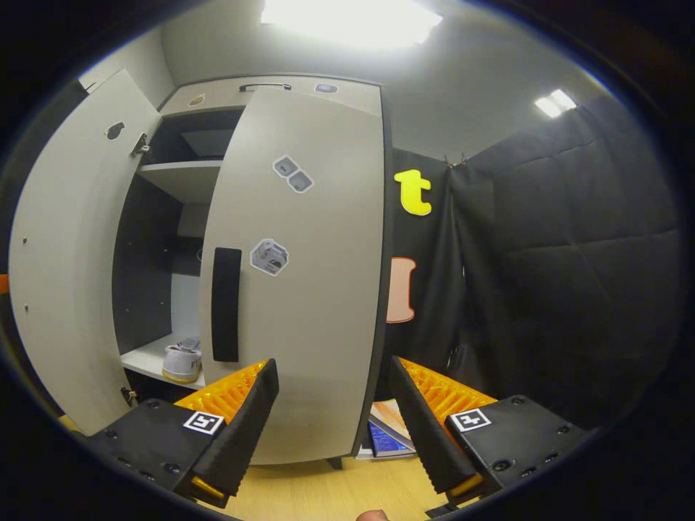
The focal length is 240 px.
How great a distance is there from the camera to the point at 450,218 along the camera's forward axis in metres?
1.062

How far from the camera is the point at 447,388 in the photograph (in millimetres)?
94

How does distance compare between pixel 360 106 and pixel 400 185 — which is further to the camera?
pixel 400 185

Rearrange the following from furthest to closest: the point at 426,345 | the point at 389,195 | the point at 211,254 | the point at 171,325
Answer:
the point at 426,345 > the point at 171,325 > the point at 389,195 > the point at 211,254

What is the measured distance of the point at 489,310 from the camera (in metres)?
0.789

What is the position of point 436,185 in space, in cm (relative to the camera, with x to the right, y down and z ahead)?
(47.1, -44.4, 108.3)

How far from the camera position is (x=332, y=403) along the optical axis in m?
0.312

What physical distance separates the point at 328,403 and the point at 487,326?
76.7 centimetres

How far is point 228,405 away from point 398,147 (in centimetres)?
129.4

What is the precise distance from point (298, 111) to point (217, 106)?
6.79 inches

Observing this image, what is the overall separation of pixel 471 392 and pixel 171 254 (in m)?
0.650

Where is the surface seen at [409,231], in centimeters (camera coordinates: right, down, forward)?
(28.4, -15.2, 101.9)

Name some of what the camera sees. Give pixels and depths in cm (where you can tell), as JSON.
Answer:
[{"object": "bottom shelf", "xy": [147, 359]}, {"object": "white shoe", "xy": [182, 362], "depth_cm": 26.3}]

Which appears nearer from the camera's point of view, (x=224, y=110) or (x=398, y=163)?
(x=224, y=110)

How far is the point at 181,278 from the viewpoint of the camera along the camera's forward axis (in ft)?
1.570

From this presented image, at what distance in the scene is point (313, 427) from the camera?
0.297 m

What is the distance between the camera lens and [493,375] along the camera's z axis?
26.34 inches

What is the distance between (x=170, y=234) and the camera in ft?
1.484
